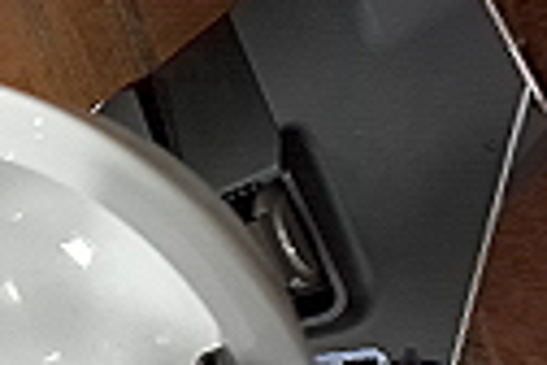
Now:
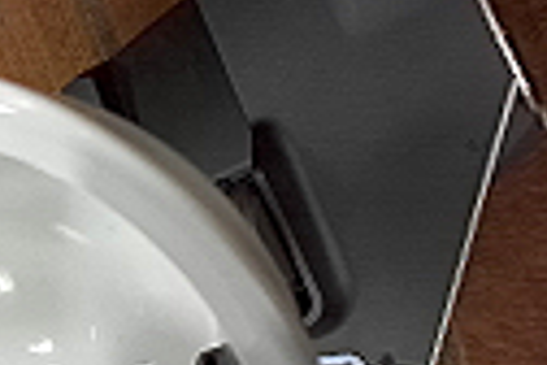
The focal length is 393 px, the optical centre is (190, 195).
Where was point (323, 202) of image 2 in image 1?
[347, 202]
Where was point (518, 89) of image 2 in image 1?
[531, 94]
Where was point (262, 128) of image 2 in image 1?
[291, 133]
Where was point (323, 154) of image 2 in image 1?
[347, 157]
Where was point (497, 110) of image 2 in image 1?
[510, 115]
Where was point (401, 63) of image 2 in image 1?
[421, 73]
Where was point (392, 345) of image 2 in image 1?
[417, 340]
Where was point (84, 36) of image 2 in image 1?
[127, 55]
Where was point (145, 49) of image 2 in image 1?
[183, 65]
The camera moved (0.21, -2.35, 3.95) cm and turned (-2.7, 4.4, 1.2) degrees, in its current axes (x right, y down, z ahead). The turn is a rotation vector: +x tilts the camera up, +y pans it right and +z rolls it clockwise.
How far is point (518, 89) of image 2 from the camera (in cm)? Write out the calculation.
Same point in image 1: (531, 94)
Lens distortion: small
Corrected for the turn = (531, 94) rotated by (2.7, -4.4, -1.2) degrees = (483, 74)
Parallax in x = 483 - 518 = -35 px
Pixels from centre = 483 - 190 = 293 px
Depth = (focal length · move right - pixels from centre · move ahead) / parallax = (393 · 0.21 - 293 · 3.95) / (-35) = (82.53 - 1157.35) / (-35) = -1074.82 / (-35) = 30.7 cm
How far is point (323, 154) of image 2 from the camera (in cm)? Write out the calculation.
Same point in image 1: (347, 157)
Lens distortion: small
Corrected for the turn = (347, 157) rotated by (2.7, -4.4, -1.2) degrees = (313, 137)
Parallax in y = 137 - 154 = -17 px
Pixels from centre = 137 - 195 = -58 px
Depth = (focal length · move down - pixels from centre · move ahead) / parallax = (393 · (-2.35) - (-58) · 3.95) / (-17) = (-923.55 - (-229.1)) / (-17) = -694.45 / (-17) = 40.9 cm
